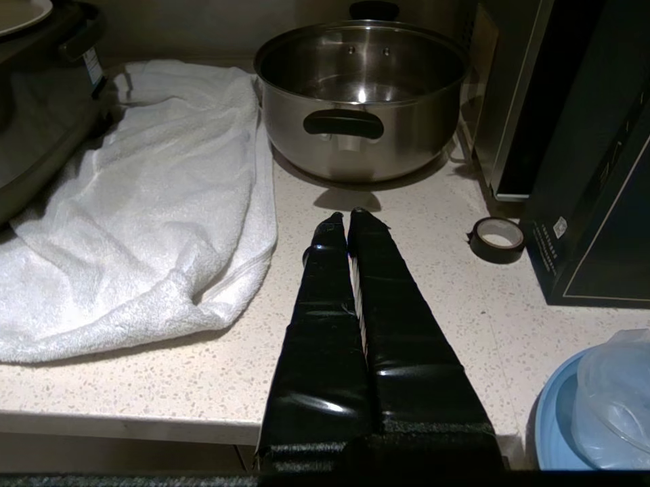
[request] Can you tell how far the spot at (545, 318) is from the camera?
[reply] About 15.5 inches
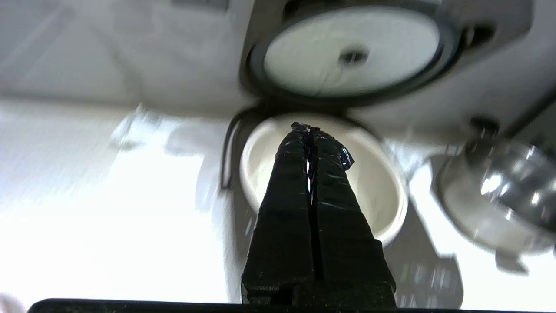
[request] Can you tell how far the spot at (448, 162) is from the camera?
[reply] About 25.1 inches
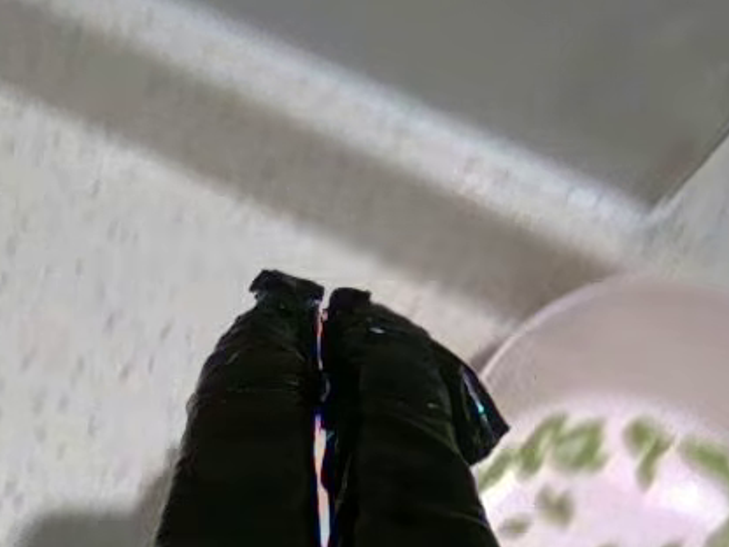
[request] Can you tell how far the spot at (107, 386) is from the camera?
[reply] About 11.1 inches
